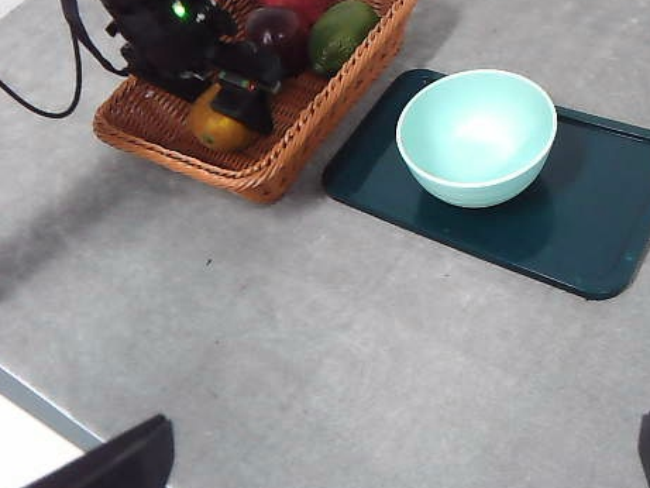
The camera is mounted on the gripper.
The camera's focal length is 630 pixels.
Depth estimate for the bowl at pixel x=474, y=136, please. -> 520 mm
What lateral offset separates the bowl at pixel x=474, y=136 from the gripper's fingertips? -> Right 56 mm
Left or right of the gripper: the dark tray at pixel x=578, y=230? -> Right
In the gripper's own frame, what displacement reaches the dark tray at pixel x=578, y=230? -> Right 129 mm / down 65 mm / forward 354 mm
